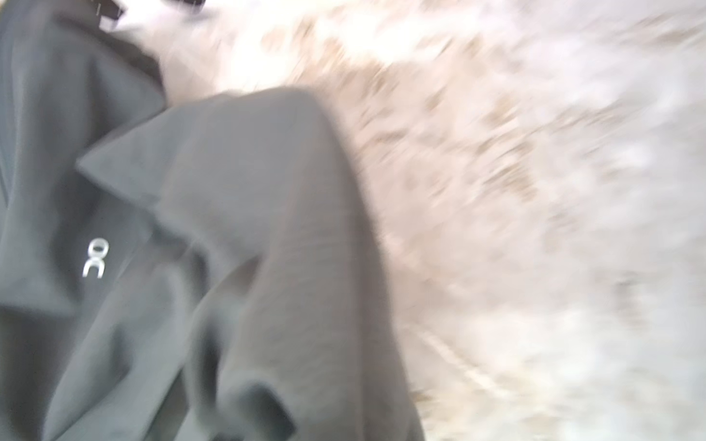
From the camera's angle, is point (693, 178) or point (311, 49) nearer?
point (693, 178)

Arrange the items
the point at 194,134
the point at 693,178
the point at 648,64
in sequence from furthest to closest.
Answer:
the point at 648,64
the point at 693,178
the point at 194,134

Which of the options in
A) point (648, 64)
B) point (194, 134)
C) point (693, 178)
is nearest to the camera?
point (194, 134)

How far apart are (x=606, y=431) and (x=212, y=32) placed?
1.394 feet

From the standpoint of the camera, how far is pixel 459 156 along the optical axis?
24.6 cm

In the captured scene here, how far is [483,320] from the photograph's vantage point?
20.6 cm

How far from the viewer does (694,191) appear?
21.3 cm

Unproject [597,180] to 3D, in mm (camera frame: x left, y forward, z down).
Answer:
(-169, 225, -25)

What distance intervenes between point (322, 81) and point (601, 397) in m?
0.289

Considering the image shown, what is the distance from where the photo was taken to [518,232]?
0.222m

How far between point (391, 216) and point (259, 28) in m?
0.218

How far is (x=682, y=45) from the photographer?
25.1 cm

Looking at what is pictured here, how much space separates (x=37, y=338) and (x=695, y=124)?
1.433 feet

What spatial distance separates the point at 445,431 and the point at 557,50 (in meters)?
0.279

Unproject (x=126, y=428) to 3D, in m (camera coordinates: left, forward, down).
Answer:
(0.122, 0.170, 0.105)

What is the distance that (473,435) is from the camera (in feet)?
0.608

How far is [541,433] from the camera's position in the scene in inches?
7.11

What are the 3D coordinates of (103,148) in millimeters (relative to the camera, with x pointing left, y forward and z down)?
(145, 193, -38)

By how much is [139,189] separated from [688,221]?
34.1cm

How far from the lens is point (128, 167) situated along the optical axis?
19.3 cm

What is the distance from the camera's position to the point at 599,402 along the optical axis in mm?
181

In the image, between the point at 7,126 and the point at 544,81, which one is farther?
the point at 544,81
